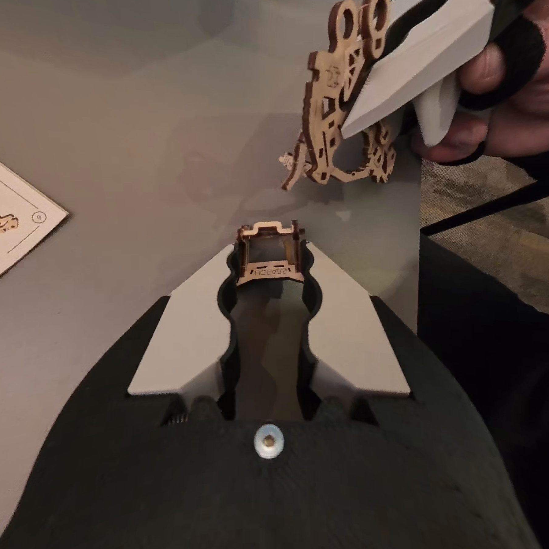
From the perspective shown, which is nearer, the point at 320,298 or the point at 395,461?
the point at 395,461

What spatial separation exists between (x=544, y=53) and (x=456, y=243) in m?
1.274

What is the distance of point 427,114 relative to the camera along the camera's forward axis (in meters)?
0.120

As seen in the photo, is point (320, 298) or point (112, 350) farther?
point (320, 298)

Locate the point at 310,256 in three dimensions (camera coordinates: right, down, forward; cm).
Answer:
(1.7, -0.9, 11.8)

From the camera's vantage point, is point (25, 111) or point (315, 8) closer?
point (25, 111)

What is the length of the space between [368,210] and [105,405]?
189 millimetres

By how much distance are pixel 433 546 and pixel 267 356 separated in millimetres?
114

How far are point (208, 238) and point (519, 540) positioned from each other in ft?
0.491

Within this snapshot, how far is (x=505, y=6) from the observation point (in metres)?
0.092

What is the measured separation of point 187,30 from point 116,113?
3.30 inches

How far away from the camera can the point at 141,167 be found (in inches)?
5.68

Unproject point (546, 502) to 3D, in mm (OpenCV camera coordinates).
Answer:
(156, 130, 146)

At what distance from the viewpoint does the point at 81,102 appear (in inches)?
5.52

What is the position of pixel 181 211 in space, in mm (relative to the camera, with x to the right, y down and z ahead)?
(-56, -38, 147)

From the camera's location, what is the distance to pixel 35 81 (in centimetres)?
13.5

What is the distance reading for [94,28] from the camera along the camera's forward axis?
0.488 ft

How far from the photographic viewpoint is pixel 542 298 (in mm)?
1264

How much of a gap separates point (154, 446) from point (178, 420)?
1.7 cm

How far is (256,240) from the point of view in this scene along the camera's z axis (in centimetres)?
15.3

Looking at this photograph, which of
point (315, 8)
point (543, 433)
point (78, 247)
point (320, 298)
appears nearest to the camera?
point (320, 298)

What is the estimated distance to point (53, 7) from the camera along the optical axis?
0.144m

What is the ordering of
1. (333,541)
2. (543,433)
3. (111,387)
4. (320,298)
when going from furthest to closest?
(543,433)
(320,298)
(111,387)
(333,541)
